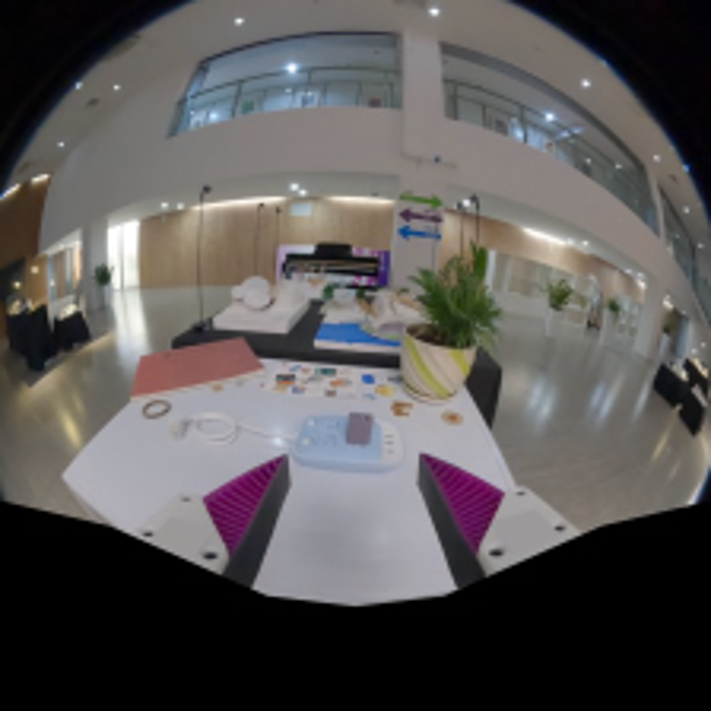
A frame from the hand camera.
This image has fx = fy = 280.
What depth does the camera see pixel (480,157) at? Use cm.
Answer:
Depth: 281.7cm.
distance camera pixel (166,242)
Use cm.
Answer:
I'd estimate 522.6cm.
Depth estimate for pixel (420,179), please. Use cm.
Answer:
Somewhere near 308.0cm.
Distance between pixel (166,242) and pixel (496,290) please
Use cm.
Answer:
My estimate is 785.2cm.
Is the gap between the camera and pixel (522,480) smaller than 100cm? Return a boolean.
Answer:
False
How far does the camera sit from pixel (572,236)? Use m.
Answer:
Roughly 3.788m from the viewpoint.
